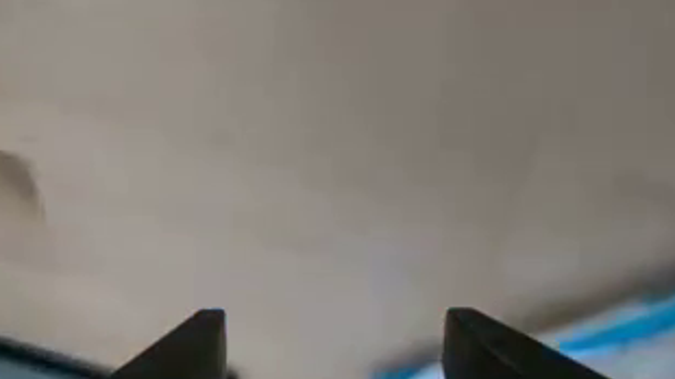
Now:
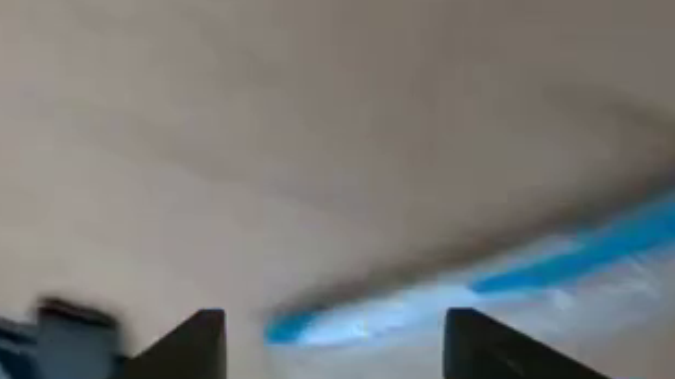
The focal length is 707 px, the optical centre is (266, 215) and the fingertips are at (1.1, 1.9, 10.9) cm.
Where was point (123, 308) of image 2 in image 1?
[241, 367]
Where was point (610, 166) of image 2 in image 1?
out of view
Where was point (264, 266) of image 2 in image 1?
[362, 330]
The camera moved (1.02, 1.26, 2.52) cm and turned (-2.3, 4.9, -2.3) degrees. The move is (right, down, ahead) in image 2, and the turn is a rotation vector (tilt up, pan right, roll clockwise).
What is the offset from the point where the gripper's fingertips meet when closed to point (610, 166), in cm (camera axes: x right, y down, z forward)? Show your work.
Same point in image 1: out of view, so can't triangulate
Estimated depth ≈ 13.6 cm
Right of the camera = (x − centre x) × depth / focal length = (610 − 266) × 13.6 / 707 = 6.6 cm
Down from the camera = (y − centre y) × depth / focal length = (166 − 215) × 13.6 / 707 = -0.9 cm
From the fingertips = (right, down, depth) − fingertips = (6.6, -0.9, 13.6) − (1.1, 1.9, 10.9) = (5.5, -2.8, 2.7) cm
Would closing now pinch that exact spot? no
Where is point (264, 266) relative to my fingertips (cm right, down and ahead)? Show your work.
Same point in image 1: (362, 330)
Lens distortion: small
Corrected for the turn = (362, 330) rotated by (2.3, -4.9, 2.3) degrees = (297, 303)
Shift in y = 303 − 266 = 37 px
Pixels from centre = 303 − 215 = 88 px
Depth = (focal length × move down − pixels from centre × move ahead) / shift = (707 × 1.26 − 88 × 2.52) / 37 = (890.82 − 221.76) / 37 = 669.06 / 37 = 18.1 cm
Right of the camera = (x − centre x) × depth / focal length = (264 − 266) × 18.1 / 707 = -0.1 cm
Down from the camera = (y − centre y) × depth / focal length = (266 − 215) × 18.1 / 707 = 1.3 cm
From the fingertips = (right, down, depth) − fingertips = (-0.1, 1.3, 18.1) − (1.1, 1.9, 10.9) = (-1.2, -0.6, 7.2) cm
Would closing now pinch that exact spot? no
